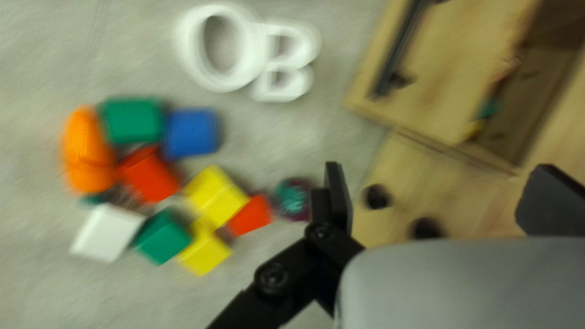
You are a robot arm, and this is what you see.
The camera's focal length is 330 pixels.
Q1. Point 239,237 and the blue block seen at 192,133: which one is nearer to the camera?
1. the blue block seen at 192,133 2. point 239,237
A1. 1.

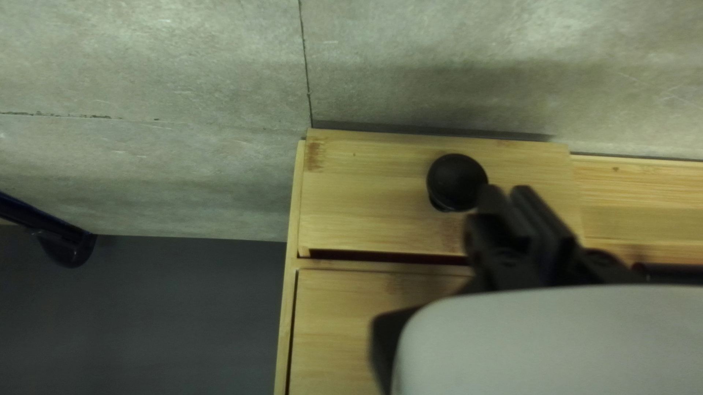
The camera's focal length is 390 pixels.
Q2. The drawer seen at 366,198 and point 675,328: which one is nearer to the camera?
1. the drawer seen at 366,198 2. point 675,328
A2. 2.

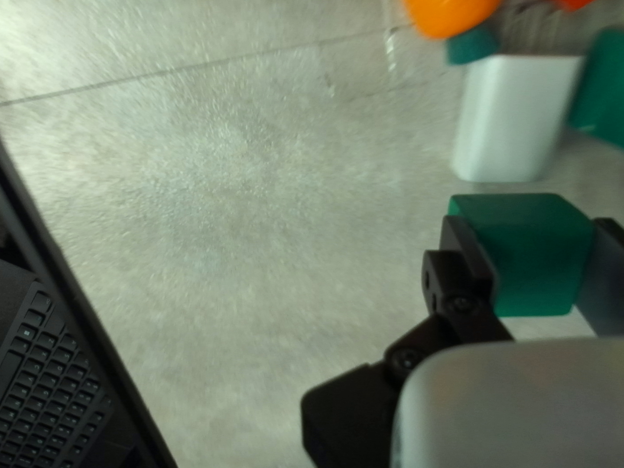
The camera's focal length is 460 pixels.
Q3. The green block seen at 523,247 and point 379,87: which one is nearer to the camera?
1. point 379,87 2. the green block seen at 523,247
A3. 2.

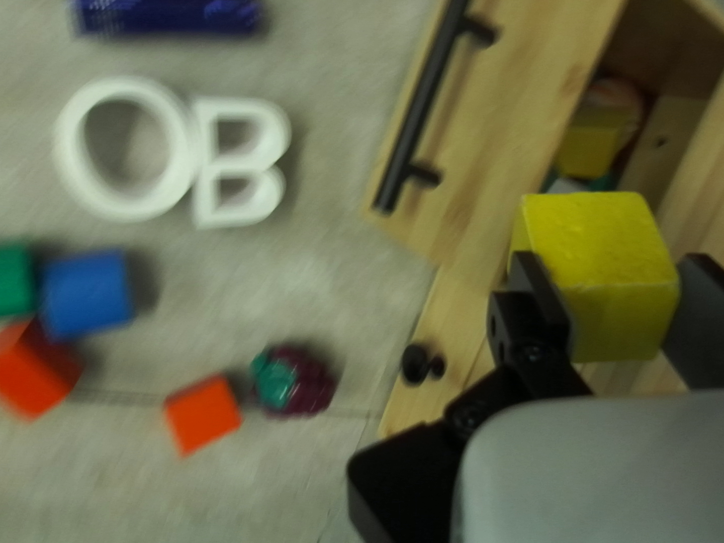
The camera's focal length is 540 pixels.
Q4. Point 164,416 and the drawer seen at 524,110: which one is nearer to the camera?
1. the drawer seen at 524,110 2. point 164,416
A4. 1.

